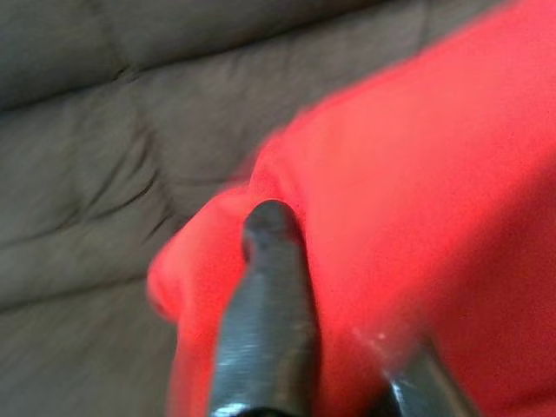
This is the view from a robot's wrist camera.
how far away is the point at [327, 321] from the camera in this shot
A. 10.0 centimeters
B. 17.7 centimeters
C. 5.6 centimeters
C
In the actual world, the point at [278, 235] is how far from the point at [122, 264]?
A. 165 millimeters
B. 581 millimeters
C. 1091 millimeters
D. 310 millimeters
B
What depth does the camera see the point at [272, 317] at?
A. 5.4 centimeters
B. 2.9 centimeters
A
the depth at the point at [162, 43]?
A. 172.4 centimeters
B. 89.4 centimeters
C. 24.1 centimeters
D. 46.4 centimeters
D
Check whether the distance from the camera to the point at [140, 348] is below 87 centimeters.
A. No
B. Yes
B
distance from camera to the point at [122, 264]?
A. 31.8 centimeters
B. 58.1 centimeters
B
